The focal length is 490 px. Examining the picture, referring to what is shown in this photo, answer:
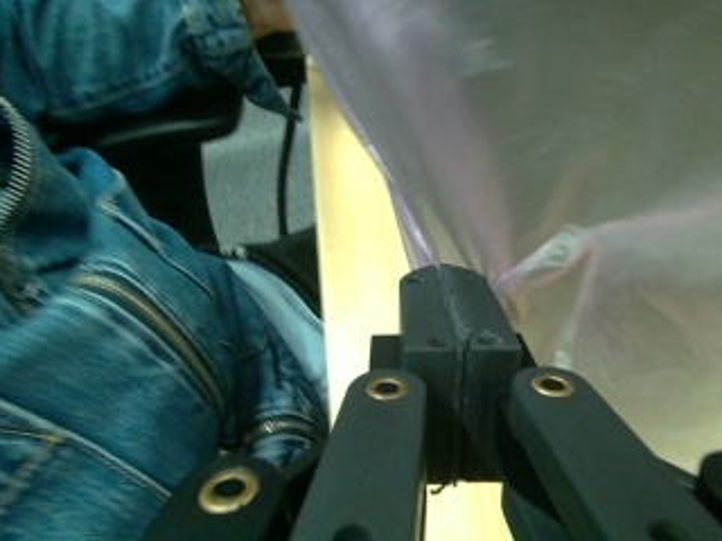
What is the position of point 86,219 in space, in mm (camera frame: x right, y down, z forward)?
(-137, -26, 257)

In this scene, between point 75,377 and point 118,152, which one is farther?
point 118,152

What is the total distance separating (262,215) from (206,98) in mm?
947

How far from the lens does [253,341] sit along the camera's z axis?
0.998 feet

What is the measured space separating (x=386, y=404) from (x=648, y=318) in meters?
0.18

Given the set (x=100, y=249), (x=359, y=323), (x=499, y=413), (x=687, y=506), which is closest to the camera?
(x=687, y=506)

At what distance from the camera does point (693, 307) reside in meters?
0.20

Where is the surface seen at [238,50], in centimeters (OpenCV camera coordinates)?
(-9.2, -16.6, 37.6)

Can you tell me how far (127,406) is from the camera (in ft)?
0.65

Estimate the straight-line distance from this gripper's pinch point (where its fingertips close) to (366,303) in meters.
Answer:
0.16

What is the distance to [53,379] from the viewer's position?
0.19 m

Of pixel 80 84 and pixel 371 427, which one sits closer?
pixel 371 427

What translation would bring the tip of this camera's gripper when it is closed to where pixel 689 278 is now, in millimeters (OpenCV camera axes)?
(121, -3, 85)

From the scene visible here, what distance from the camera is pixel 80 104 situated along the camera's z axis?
1.314 feet

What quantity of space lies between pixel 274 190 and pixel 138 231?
1213mm

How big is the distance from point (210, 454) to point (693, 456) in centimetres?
20.4

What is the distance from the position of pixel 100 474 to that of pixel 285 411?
0.10m

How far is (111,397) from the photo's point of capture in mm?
196

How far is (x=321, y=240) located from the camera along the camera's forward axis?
0.30 metres

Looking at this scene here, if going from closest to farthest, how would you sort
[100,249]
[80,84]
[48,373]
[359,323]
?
[48,373], [100,249], [359,323], [80,84]

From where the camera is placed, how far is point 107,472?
0.19 metres

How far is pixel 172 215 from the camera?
50.0 cm

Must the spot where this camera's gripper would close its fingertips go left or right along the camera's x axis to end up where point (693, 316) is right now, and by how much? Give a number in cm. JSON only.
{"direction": "right", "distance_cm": 12.4}

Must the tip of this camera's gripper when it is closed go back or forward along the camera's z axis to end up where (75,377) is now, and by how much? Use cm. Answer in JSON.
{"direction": "forward", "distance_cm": 7.8}

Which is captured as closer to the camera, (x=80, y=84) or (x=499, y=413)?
(x=499, y=413)

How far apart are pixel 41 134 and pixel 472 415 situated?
0.45 m

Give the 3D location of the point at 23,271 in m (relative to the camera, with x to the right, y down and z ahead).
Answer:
(-0.147, 0.000, 0.226)
